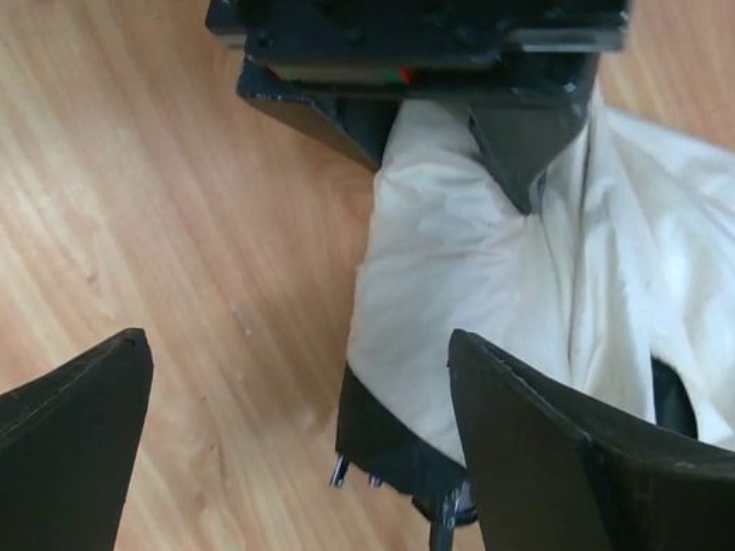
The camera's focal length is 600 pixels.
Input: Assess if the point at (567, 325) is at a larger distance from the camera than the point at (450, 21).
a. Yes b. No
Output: a
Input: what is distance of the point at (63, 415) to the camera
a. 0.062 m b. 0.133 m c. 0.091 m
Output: c
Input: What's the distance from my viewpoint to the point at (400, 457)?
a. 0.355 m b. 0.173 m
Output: b
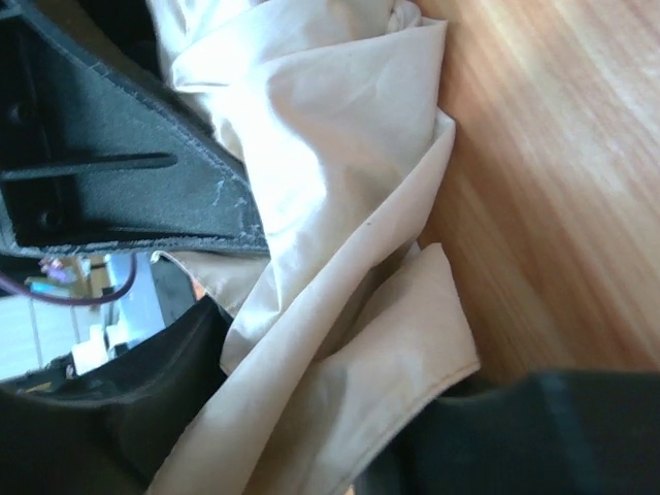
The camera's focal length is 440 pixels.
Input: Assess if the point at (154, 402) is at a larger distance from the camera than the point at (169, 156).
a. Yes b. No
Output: b
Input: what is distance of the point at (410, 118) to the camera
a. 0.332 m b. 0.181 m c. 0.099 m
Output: c
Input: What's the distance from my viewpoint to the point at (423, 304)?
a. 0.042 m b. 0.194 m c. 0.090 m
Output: c
